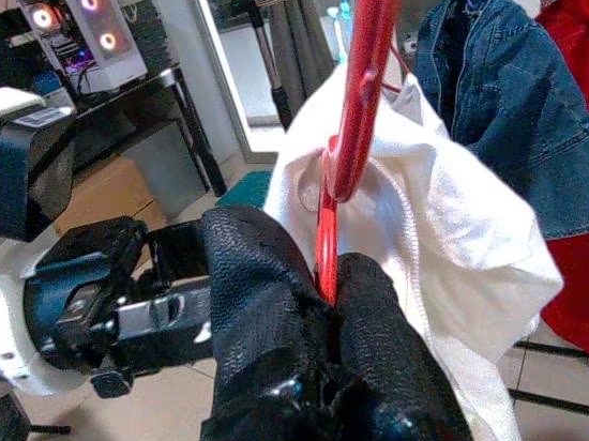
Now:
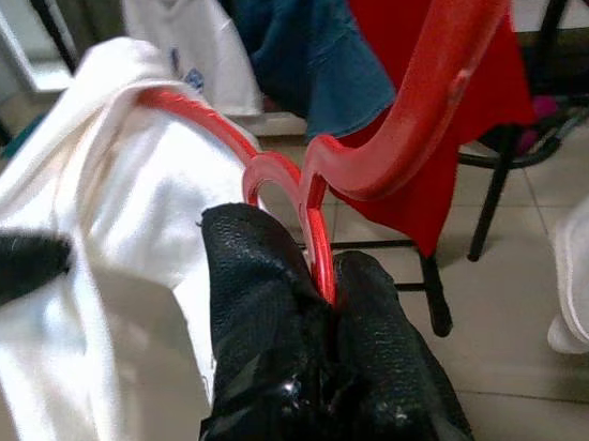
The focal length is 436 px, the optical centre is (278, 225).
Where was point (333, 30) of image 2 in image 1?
[565, 129]
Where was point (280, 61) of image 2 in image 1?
[497, 155]
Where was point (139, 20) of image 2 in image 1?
hidden
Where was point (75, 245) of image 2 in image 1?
hidden
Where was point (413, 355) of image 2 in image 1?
on the gripper
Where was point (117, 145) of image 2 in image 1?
hidden
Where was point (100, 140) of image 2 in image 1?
hidden
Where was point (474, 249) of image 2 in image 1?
out of view
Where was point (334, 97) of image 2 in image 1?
[558, 196]
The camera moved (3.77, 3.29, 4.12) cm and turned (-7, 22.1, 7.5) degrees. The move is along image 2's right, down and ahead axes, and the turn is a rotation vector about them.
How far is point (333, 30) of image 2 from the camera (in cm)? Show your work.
Match in image 1: (565, 129)
Lens distortion: small
Corrected for the turn = (565, 129) rotated by (7, -22.1, -7.5) degrees = (355, 67)
Disparity in y = 67 − 30 = 37 px
Pixels from centre = 67 − 225 = -158 px
Depth = (focal length × move down − pixels from centre × move ahead) ÷ disparity = (436 × 3.29 − (-158) × 4.12) ÷ 37 = (1434.44 − (-650.96)) ÷ 37 = 2085.4 ÷ 37 = 56.4 cm
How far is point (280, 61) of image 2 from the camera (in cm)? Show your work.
Match in image 1: (497, 155)
Lens distortion: small
Corrected for the turn = (497, 155) rotated by (7, -22.1, -7.5) degrees = (303, 93)
Disparity in y = 93 − 61 = 32 px
Pixels from centre = 93 − 225 = -132 px
Depth = (focal length × move down − pixels from centre × move ahead) ÷ disparity = (436 × 3.29 − (-132) × 4.12) ÷ 32 = (1434.44 − (-543.84)) ÷ 32 = 1978.28 ÷ 32 = 61.8 cm
